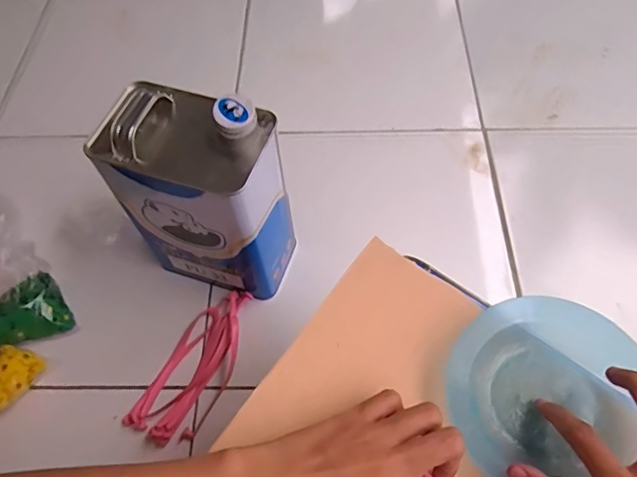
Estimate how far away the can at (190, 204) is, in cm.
56.2
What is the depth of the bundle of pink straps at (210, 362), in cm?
59.2
